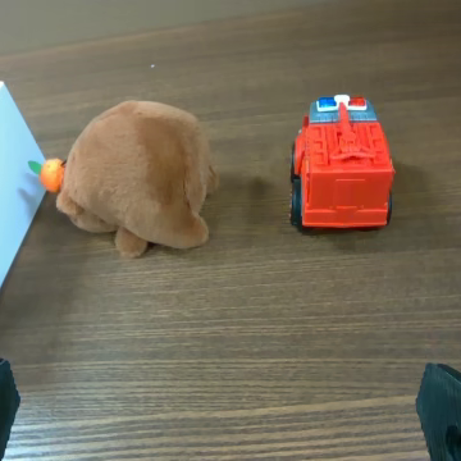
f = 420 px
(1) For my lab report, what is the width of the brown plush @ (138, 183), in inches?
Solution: 4 inches
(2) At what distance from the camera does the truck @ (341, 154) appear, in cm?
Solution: 24 centimetres
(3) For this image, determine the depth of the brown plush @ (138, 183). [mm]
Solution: 255 millimetres
